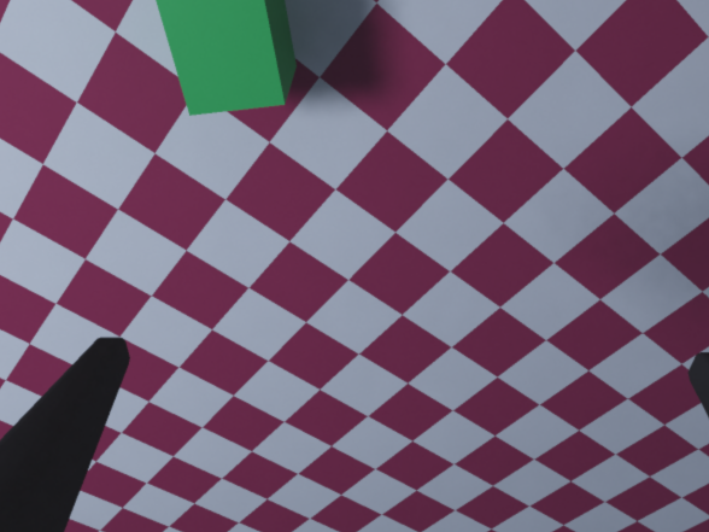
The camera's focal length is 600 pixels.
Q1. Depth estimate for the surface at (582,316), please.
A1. 26.4cm

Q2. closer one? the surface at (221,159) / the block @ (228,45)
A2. the block @ (228,45)

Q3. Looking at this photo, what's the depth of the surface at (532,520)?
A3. 35.2cm

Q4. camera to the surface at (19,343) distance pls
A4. 27.7cm

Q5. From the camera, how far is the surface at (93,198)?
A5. 23.3cm

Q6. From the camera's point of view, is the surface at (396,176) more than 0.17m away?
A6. yes

